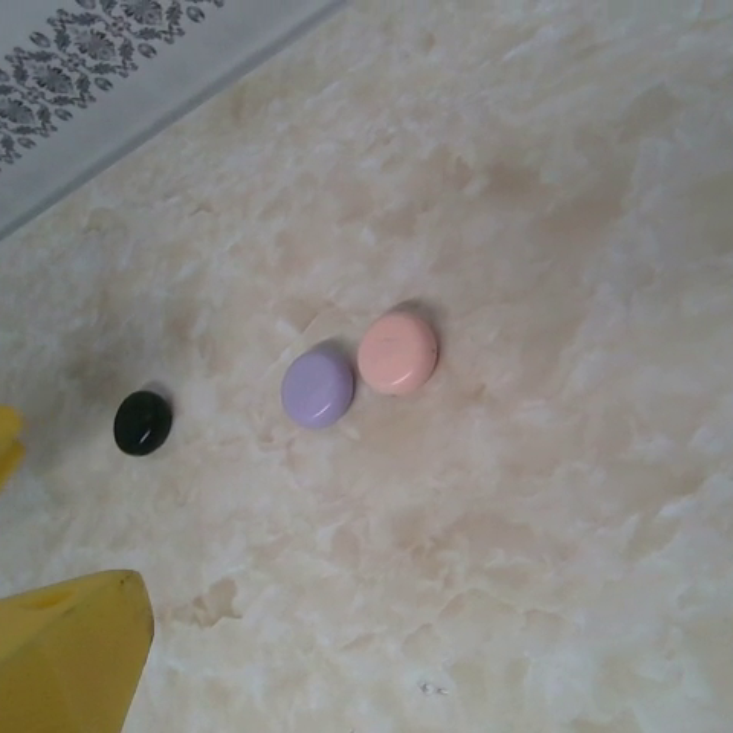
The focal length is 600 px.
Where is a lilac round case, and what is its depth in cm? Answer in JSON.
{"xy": [316, 382], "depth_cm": 36.3}
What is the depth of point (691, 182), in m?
0.304
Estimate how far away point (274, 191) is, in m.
0.458
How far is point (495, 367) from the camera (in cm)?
33.1
